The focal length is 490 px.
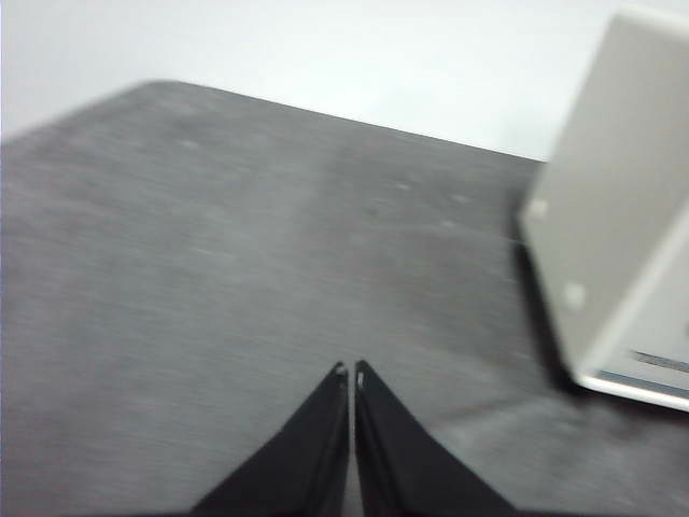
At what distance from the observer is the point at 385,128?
0.681 m

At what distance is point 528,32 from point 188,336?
0.541 meters

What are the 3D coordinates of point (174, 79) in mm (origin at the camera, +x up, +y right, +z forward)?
(248, -245, 677)

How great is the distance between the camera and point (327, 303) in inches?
13.02

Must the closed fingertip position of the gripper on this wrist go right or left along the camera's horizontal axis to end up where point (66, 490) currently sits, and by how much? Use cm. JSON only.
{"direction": "left", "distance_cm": 11.7}

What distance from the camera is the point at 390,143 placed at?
24.89 inches

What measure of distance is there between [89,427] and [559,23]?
62.4 centimetres

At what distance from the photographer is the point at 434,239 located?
1.429ft

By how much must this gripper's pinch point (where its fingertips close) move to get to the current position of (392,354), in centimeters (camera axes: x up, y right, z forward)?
(-3.0, 2.3, 17.8)

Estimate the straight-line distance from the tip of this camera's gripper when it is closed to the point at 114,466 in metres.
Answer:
0.147

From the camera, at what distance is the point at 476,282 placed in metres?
0.389

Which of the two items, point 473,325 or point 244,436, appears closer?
point 244,436

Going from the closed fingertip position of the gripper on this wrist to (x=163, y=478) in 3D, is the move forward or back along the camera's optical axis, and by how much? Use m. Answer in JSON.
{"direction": "forward", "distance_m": 0.087}

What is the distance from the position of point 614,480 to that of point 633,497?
11 mm

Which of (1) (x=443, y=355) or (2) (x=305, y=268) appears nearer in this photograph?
(1) (x=443, y=355)

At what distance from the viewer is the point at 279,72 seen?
657 millimetres

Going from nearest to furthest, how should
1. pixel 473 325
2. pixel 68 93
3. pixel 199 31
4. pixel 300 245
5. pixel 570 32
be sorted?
pixel 473 325, pixel 300 245, pixel 570 32, pixel 199 31, pixel 68 93

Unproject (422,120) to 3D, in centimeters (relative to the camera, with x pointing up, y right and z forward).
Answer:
(19.0, 9.5, 66.9)

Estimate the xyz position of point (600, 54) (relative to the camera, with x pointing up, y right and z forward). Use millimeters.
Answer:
(142, 171, 340)

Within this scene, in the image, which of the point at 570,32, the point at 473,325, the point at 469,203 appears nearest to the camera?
the point at 473,325

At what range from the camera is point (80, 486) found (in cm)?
20.1

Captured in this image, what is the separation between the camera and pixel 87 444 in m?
0.217

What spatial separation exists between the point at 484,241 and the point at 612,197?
0.579ft

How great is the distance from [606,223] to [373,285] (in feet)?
0.515

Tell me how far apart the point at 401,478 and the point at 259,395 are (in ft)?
0.643

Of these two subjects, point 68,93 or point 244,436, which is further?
point 68,93

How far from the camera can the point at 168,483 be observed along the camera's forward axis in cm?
20.9
